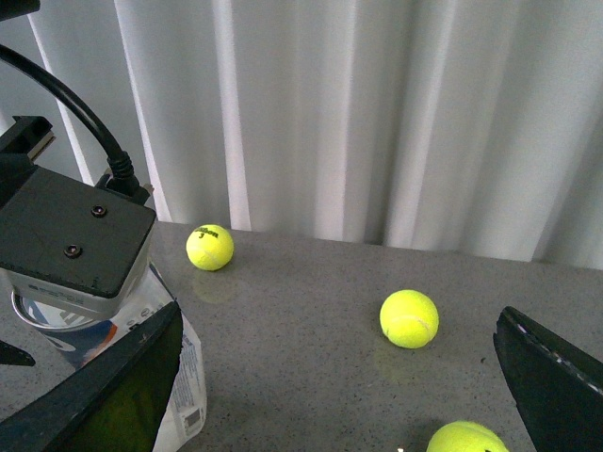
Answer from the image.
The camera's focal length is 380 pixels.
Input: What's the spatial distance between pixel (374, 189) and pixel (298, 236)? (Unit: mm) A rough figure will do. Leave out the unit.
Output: 162
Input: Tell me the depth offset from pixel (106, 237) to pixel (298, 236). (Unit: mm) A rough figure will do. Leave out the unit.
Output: 517
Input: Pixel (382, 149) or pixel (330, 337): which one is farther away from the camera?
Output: pixel (382, 149)
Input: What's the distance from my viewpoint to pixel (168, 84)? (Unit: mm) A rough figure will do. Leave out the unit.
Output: 566
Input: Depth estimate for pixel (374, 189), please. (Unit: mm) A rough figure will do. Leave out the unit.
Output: 620
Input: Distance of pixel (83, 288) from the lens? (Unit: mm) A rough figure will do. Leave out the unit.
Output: 152
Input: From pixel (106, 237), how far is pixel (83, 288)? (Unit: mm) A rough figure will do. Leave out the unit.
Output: 25
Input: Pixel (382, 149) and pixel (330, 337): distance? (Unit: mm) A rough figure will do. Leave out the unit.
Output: 299
